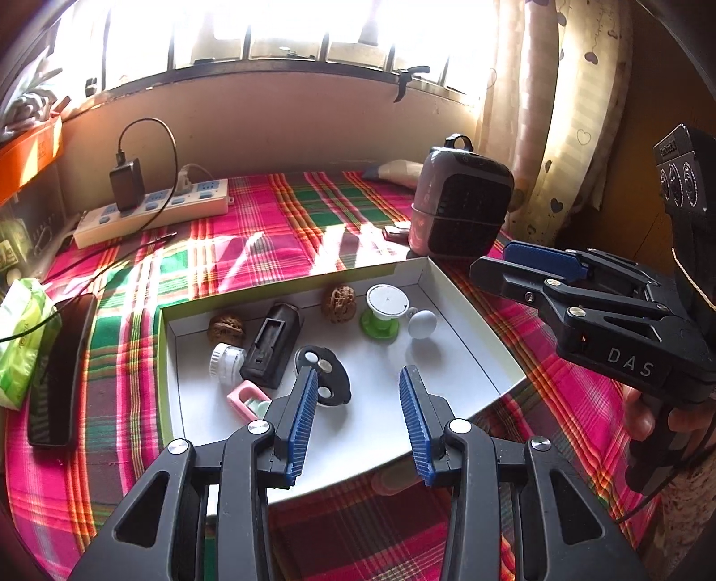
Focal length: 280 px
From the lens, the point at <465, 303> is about 8.9 inches away.
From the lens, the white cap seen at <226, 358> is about 6.3 inches away.
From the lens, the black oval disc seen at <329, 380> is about 6.8 inches away.
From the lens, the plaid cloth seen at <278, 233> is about 12.3 inches away.
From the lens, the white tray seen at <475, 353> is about 8.9 inches away.
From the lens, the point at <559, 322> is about 3.3 inches away.
